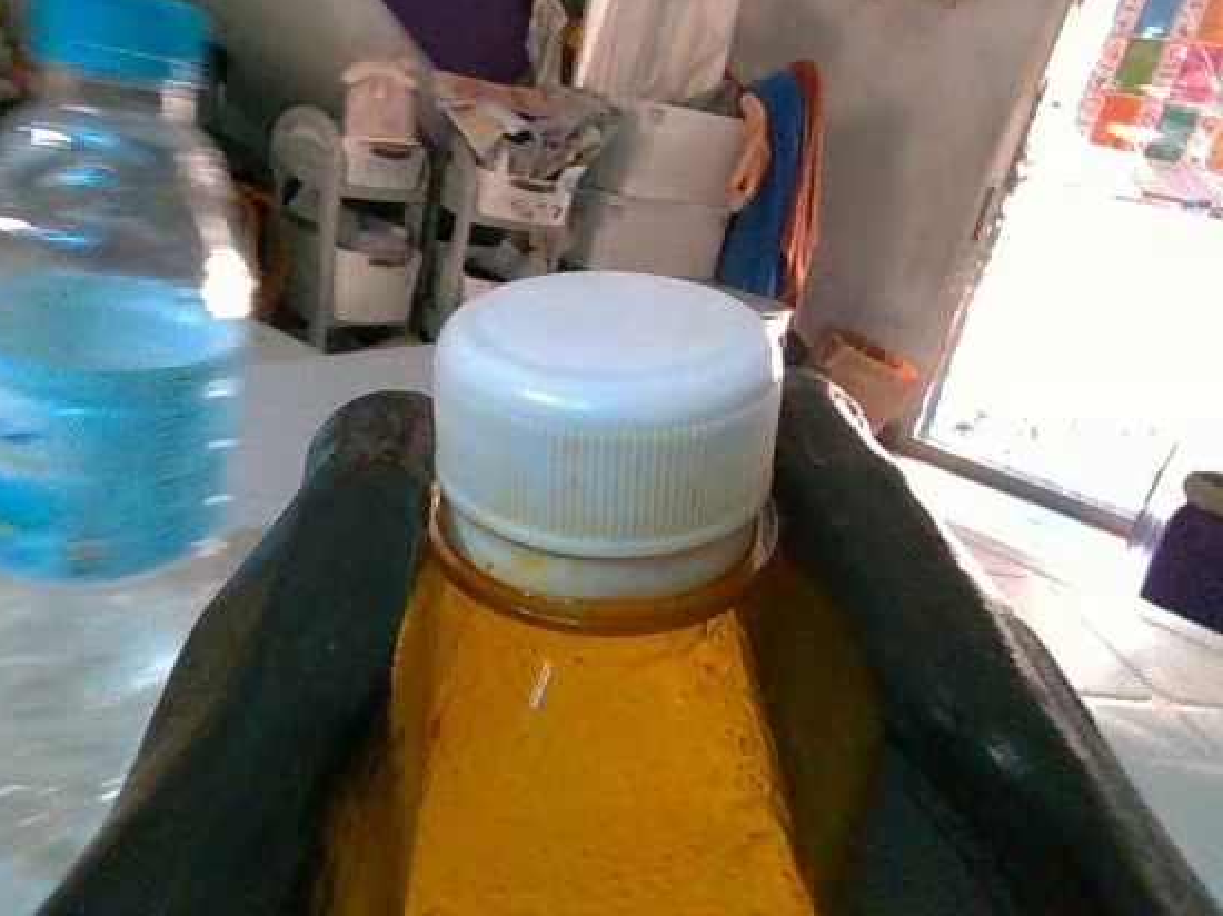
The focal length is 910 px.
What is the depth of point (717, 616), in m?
0.067
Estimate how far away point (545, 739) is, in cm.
6.7
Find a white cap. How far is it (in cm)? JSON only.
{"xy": [608, 399], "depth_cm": 5.9}
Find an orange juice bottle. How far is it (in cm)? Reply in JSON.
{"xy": [572, 765], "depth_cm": 6.8}
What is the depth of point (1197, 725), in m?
0.417
